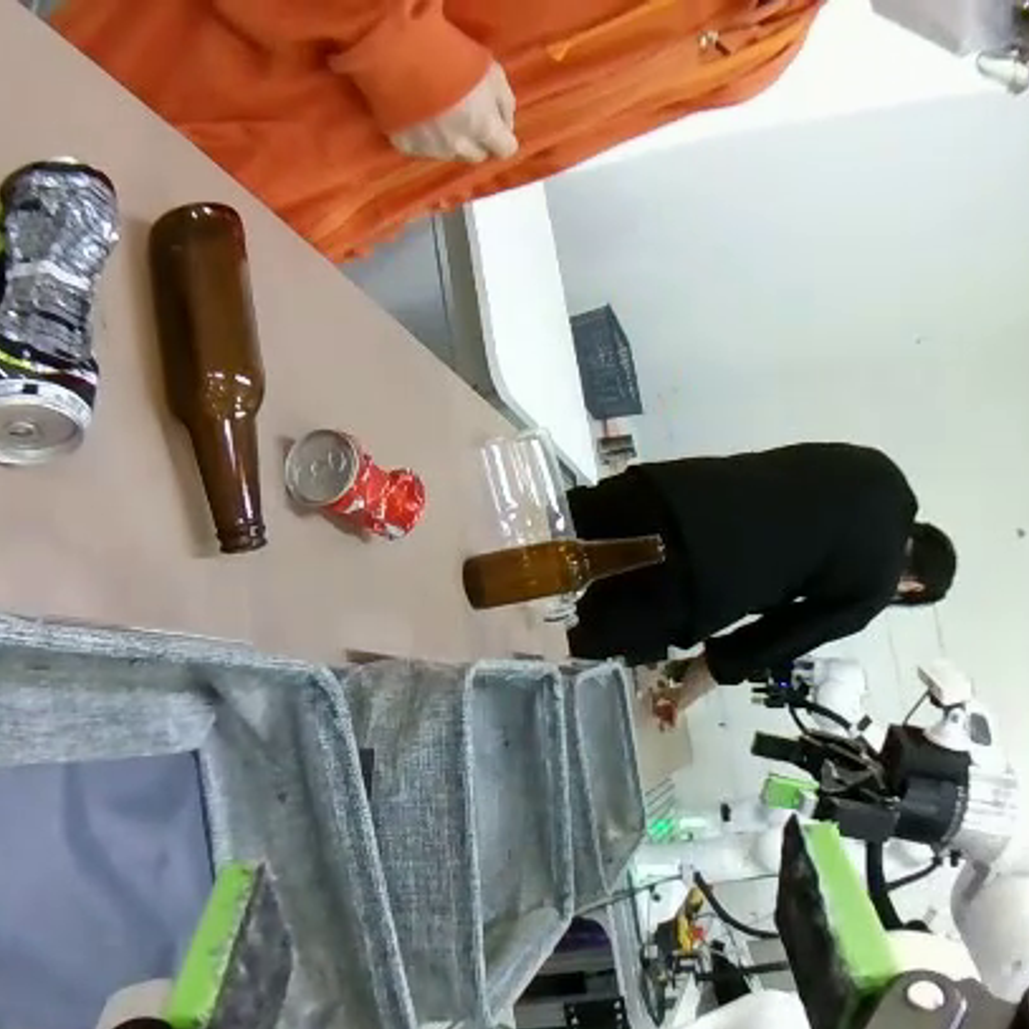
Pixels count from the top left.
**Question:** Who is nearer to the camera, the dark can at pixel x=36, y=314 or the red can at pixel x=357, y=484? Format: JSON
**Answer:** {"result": "dark can"}

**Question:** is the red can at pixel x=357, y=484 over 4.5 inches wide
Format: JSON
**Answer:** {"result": false}

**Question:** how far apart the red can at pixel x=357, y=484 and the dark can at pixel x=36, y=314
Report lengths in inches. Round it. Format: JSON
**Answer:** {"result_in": 11}

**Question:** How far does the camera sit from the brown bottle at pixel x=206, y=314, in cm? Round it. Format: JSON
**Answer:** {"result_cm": 45}

